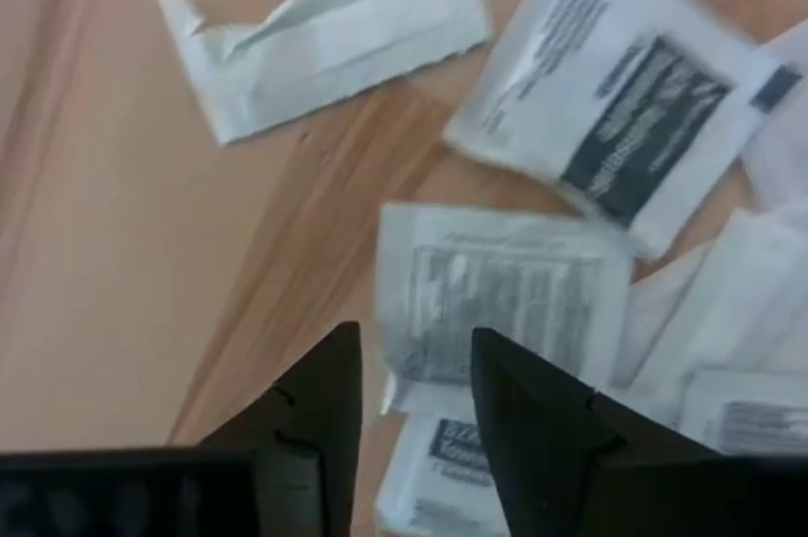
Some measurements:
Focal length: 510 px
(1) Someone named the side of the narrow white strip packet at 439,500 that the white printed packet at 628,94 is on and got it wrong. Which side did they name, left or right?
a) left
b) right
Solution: a
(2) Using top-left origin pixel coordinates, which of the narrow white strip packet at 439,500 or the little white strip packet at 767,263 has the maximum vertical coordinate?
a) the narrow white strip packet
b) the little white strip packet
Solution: a
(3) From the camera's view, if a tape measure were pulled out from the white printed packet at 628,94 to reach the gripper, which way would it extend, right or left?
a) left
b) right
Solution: a
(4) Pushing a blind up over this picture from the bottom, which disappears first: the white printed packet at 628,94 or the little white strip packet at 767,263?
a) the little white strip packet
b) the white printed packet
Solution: a
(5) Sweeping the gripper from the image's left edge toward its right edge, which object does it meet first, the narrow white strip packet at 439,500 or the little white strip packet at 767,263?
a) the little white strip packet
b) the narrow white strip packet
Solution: b
